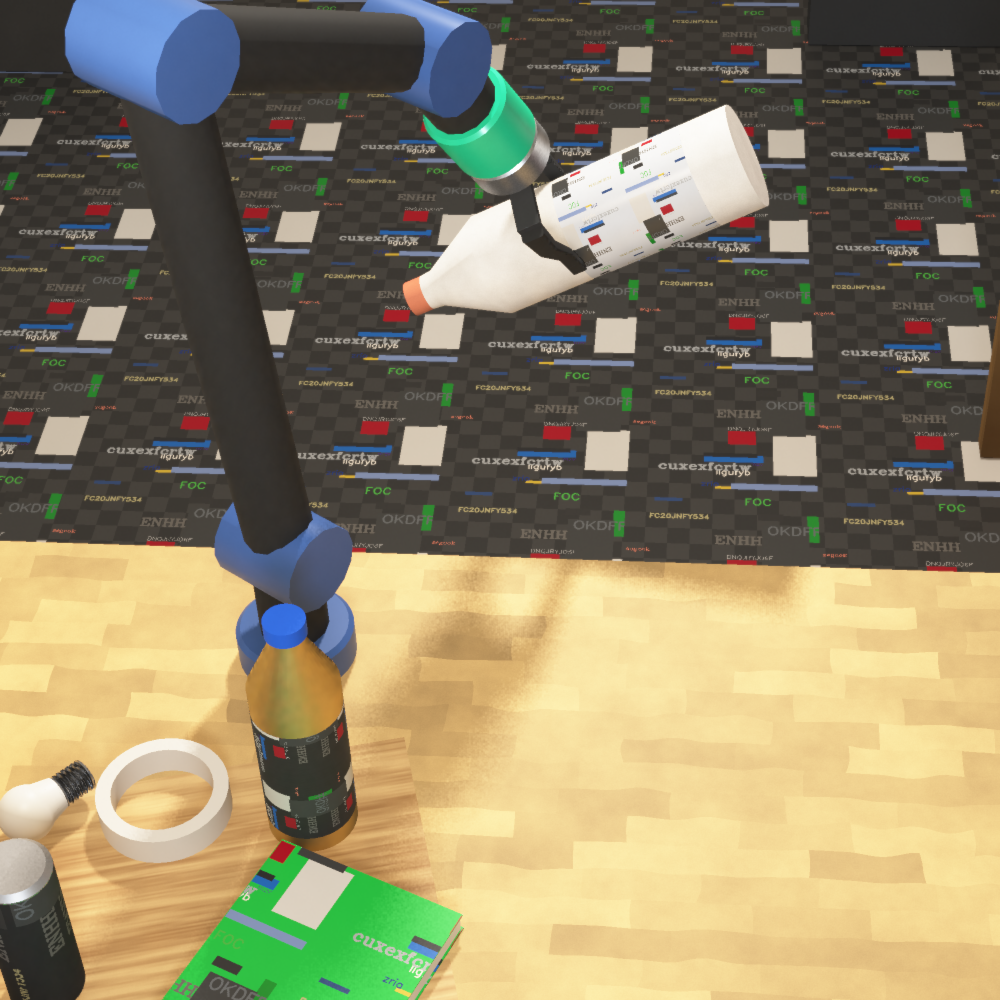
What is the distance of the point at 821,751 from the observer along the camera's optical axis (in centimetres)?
160.5

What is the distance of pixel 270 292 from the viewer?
3.148 metres

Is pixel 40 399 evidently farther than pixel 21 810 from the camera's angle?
Yes

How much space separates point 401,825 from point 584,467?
1316 mm

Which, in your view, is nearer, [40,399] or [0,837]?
[0,837]

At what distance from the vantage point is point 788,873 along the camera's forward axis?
152.3cm

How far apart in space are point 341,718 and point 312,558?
0.149 m

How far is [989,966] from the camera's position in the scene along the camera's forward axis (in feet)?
4.787

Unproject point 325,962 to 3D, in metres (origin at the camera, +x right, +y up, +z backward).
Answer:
(-0.120, -0.317, -1.462)

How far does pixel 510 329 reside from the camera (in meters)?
3.063

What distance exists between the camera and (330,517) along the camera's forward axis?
2785 mm

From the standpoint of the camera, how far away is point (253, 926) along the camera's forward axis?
148.6cm

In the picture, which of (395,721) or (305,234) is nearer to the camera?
(395,721)

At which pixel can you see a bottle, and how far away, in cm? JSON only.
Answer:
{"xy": [602, 217], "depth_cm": 171.9}

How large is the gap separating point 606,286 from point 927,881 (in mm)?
1725

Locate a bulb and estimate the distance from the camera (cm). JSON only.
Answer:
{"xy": [43, 802], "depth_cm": 154.9}

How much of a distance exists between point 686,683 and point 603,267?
0.351 metres

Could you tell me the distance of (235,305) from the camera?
55.47 inches

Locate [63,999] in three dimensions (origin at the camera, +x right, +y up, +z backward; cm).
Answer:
(-29.7, -34.0, -144.9)
